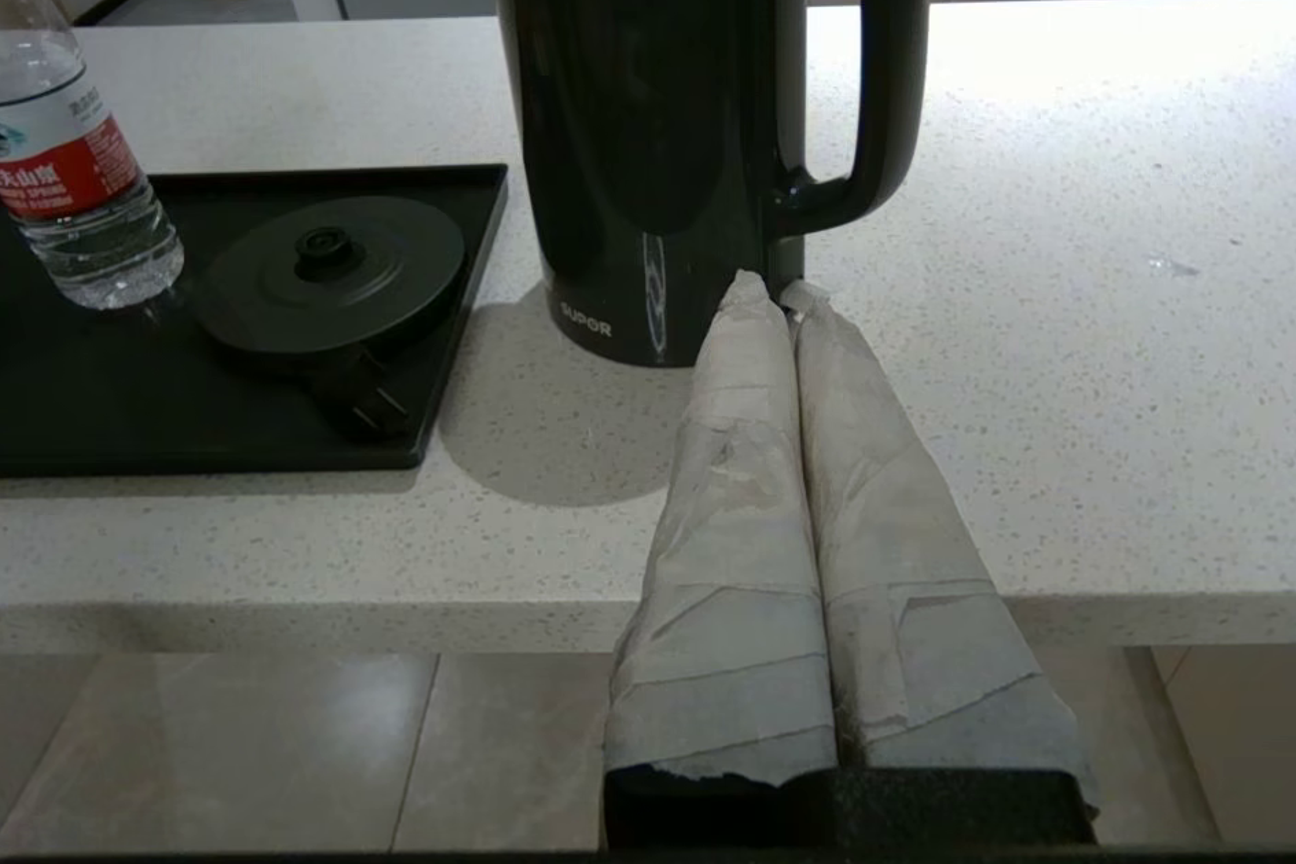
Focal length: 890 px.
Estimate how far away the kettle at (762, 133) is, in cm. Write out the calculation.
Real span ≈ 16.4 cm
Opposite edges: (521, 133), (917, 133)
Apparent span = 917 - 521 = 396 px
Distance from the camera = focal length * real span / apparent span = 890 * 16.4 / 396 = 36.9 cm
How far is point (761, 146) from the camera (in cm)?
36.2
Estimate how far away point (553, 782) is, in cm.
117.5
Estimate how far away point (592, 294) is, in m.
0.411
